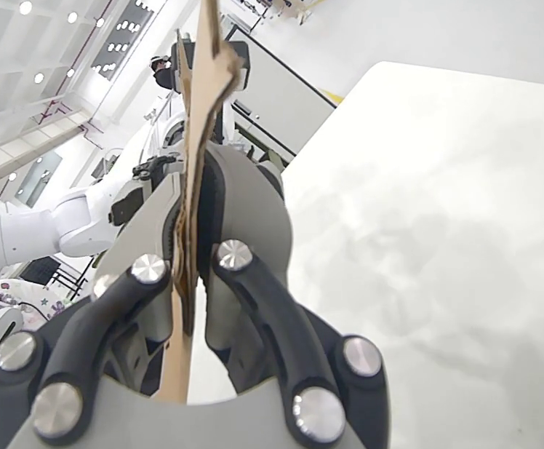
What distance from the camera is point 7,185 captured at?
544.9 centimetres

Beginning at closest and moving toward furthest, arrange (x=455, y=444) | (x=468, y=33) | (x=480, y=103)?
(x=455, y=444) < (x=480, y=103) < (x=468, y=33)

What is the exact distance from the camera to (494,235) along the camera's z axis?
0.310m

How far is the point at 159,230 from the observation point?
9.9 centimetres

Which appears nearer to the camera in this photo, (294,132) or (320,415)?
(320,415)

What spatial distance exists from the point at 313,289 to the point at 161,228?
38.2 centimetres

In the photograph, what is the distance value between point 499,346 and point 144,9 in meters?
7.438

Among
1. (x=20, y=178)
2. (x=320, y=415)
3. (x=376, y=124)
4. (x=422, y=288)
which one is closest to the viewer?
(x=320, y=415)

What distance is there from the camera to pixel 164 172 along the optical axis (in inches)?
11.55

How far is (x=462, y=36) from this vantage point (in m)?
1.601

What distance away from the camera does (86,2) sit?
213.13 inches

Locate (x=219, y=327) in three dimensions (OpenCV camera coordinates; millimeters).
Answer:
(-13, 26, 92)

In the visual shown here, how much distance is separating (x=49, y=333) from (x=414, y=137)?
464mm

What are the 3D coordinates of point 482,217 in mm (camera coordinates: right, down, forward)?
(178, -7, 327)

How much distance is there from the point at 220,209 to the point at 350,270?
0.347 meters

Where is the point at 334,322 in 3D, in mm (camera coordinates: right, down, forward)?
(65, 101, 404)

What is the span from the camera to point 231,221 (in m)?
0.100

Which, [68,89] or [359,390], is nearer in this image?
[359,390]

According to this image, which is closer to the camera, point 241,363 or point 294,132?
point 241,363

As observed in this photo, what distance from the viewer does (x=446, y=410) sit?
27.4 cm

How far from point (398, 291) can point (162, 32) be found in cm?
699.0

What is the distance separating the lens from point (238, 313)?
85mm
